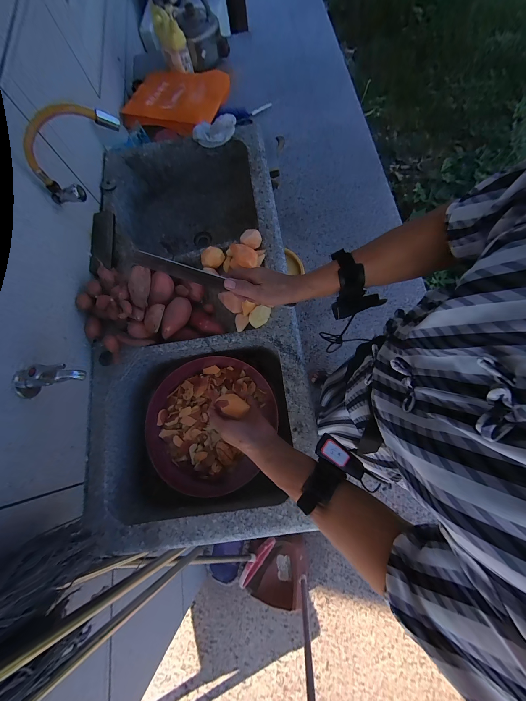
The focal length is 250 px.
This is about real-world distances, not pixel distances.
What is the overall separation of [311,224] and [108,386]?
1.483 meters

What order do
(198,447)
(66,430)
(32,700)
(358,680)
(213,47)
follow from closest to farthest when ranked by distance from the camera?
(32,700) → (66,430) → (198,447) → (358,680) → (213,47)

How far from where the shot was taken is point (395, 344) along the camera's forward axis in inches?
14.31

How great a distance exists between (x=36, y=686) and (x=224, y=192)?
4.094 ft

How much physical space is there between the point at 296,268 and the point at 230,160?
45.4 cm

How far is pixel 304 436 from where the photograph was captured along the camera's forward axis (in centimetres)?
56.4

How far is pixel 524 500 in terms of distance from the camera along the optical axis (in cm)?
14.7

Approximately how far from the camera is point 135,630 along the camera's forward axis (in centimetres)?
70.7

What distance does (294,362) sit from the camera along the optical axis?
612mm

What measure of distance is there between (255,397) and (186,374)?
0.221 m

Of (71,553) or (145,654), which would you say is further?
(145,654)

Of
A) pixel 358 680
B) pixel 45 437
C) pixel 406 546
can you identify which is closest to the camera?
pixel 406 546

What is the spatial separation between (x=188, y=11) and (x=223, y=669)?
2.850 meters

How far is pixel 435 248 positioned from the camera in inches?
13.05

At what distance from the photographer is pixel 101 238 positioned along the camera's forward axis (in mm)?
752

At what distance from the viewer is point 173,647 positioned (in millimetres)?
1102

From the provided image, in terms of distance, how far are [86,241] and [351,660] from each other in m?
1.830

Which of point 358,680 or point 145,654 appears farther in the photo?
point 358,680

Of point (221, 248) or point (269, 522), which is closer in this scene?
point (269, 522)

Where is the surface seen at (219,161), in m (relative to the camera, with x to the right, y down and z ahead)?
(-0.159, -0.682, 0.913)

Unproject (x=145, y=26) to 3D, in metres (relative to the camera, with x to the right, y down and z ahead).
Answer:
(-0.651, -1.792, 1.396)

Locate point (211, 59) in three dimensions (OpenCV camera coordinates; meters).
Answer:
(-0.233, -1.318, 1.146)

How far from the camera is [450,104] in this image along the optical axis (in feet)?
5.847
